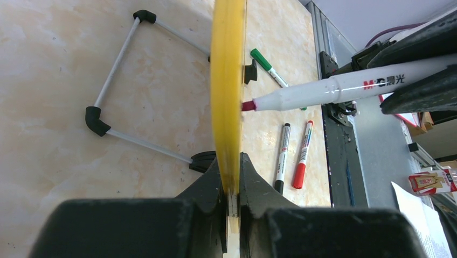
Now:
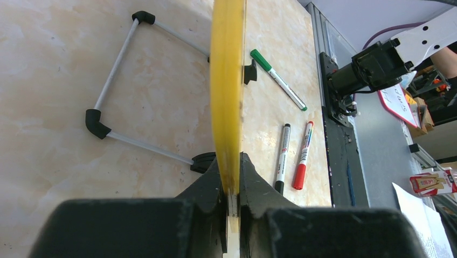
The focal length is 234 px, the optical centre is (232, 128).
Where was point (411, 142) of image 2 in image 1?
[410, 141]
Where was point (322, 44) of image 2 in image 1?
[322, 43]
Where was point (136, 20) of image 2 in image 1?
[137, 19]
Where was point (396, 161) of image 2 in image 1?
[395, 160]
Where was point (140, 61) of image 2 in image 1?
[141, 60]
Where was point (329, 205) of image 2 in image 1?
[328, 205]
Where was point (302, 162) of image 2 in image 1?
[302, 161]
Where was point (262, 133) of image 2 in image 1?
[262, 133]
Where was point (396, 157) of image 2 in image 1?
[396, 156]
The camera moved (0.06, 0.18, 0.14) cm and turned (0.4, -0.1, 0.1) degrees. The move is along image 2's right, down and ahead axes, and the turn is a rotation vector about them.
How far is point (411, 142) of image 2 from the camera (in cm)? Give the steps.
Match in image 1: (410, 141)
Lens distortion: small
Corrected for the turn = (410, 141) rotated by (-0.4, 0.1, -0.1) degrees = (411, 142)
Shift in x = 411 - 411 = 0 px, too small to triangulate
Depth by eye ≈ 83.0 cm
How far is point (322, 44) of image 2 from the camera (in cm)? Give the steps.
Match in image 1: (322, 43)
Lens distortion: small
Corrected for the turn = (322, 43) rotated by (-0.4, 0.1, -0.1) degrees = (322, 45)
Shift in y = 45 - 44 = 1 px, too small to triangulate
Depth by eye ≈ 61.9 cm
